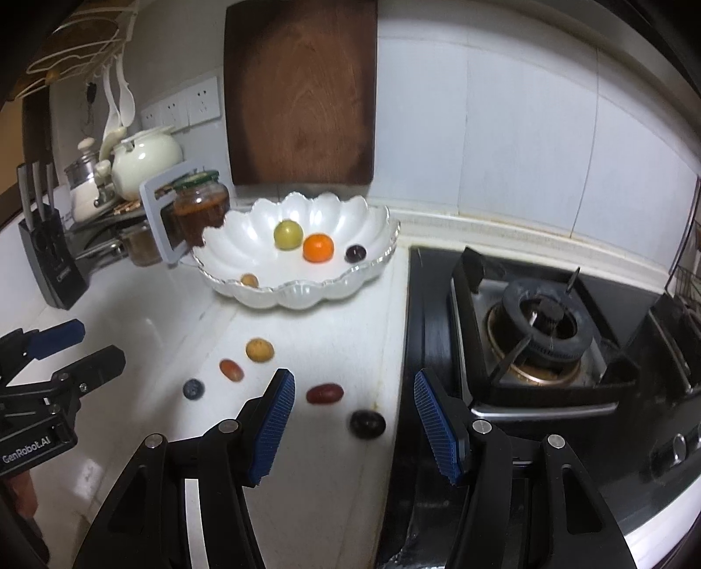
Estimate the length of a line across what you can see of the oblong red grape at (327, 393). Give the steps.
Physical size ≈ 3.3 cm
Opposite edges: (305, 395), (344, 393)
Size in pixels = √((344 − 305)² + (395 − 393)²) = 39 px
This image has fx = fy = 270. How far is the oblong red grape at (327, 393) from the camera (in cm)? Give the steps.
Distance from the camera = focal length × physical size / size in pixels = 270 × 3.3 / 39 = 22.8 cm
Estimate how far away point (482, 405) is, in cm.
19.7
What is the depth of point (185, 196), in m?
0.34
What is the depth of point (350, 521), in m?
0.14
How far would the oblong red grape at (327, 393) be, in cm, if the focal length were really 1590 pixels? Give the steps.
Distance from the camera = focal length × physical size / size in pixels = 1590 × 3.3 / 39 = 134.5 cm
